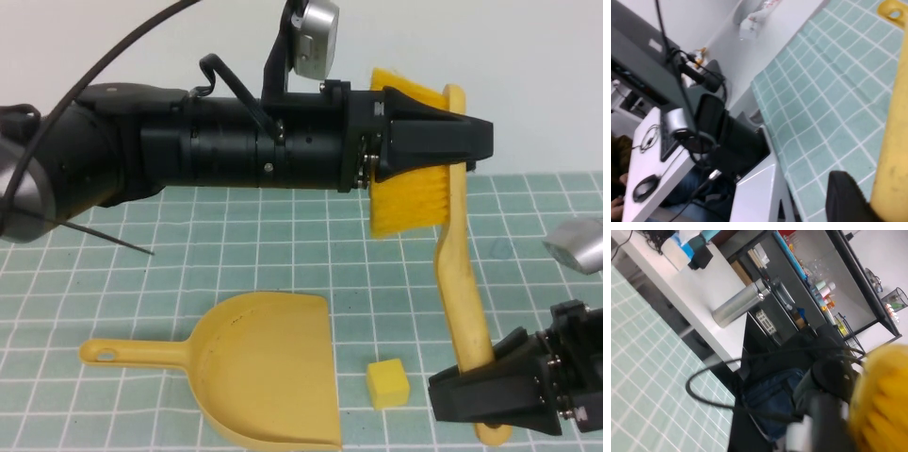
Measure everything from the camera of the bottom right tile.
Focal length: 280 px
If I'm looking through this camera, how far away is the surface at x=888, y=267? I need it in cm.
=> 279.6 cm or so.
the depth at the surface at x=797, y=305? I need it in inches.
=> The surface at x=797, y=305 sits about 108.9 in away.
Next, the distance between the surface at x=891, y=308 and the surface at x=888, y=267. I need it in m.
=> Roughly 0.429 m in a straight line.
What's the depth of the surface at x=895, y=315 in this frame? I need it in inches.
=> Close to 104.7 in.
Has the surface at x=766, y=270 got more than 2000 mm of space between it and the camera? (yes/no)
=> Yes
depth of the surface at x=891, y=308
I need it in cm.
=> Looks like 271.9 cm.
